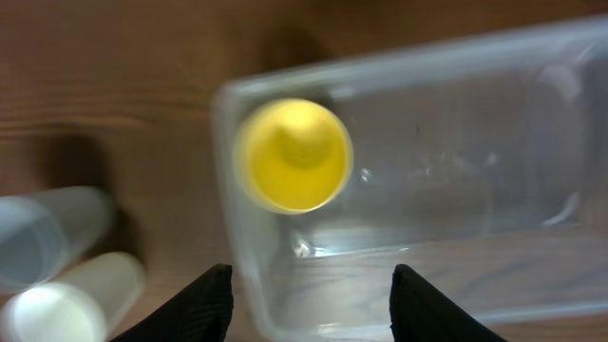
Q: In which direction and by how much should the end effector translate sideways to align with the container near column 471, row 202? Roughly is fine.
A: 163 mm to the right or so.
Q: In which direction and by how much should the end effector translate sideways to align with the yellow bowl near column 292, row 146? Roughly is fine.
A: 10 mm to the left or so.
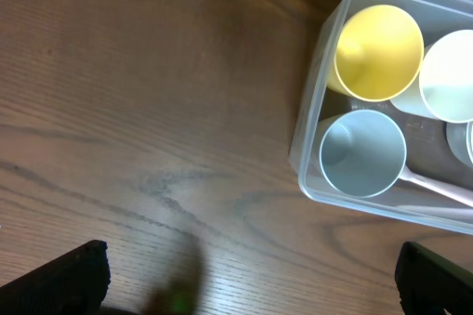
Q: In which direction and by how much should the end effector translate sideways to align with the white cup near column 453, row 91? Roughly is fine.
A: 185 mm to the right or so.
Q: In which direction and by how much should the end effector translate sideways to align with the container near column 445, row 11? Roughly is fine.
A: 165 mm to the right or so.
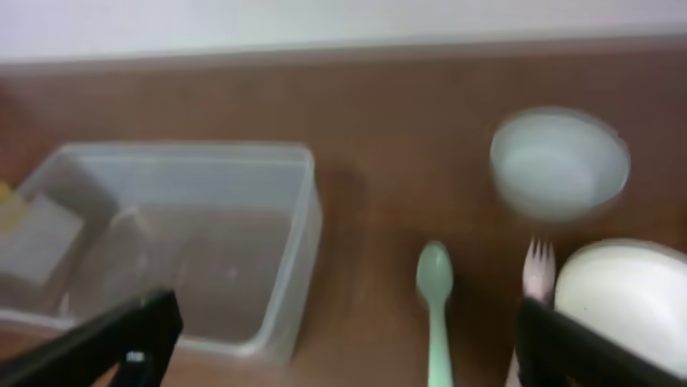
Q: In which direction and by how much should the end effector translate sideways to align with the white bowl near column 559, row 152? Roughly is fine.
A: 241 mm to the right or so.
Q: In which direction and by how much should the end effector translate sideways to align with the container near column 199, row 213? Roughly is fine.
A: 176 mm to the left or so.
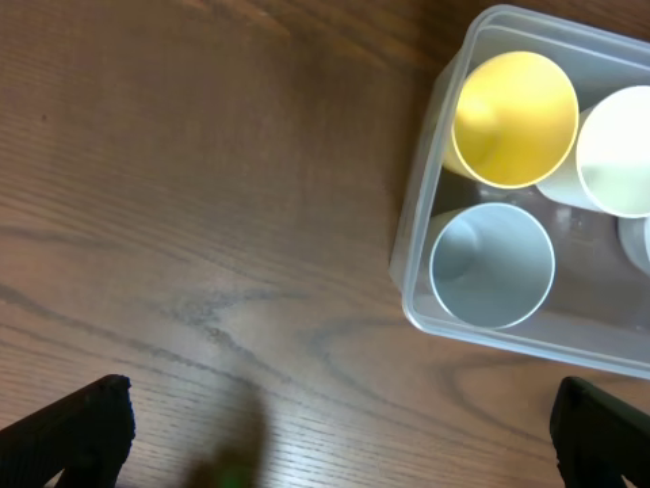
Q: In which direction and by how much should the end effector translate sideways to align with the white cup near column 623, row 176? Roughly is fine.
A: 182 mm to the right or so.
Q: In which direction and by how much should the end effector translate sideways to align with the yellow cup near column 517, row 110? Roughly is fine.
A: 122 mm to the right or so.
